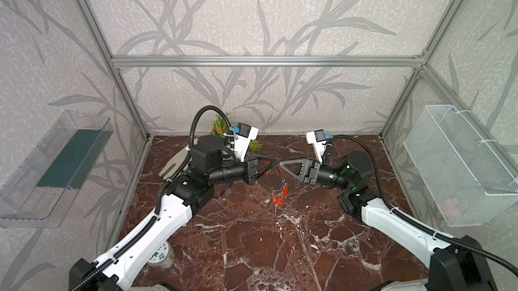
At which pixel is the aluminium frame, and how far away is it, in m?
(421, 63), 0.967 m
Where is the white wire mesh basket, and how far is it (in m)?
(470, 182), 0.641 m
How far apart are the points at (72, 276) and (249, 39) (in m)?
0.863
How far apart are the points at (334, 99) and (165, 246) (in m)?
0.916
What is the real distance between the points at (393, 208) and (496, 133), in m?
0.453
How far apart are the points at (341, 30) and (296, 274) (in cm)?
87.0
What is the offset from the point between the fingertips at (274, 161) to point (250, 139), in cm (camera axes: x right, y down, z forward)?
-6.5, -5.7, -5.9
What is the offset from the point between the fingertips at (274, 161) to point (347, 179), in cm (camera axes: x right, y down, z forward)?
17.9, 4.3, -4.7
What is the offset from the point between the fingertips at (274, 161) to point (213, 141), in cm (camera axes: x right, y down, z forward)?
-14.7, -4.9, -11.8
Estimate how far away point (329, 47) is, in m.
0.960
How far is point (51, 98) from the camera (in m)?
0.714
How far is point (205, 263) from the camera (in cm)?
84.8
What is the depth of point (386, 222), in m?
0.547
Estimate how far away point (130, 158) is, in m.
1.165
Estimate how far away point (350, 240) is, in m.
0.903
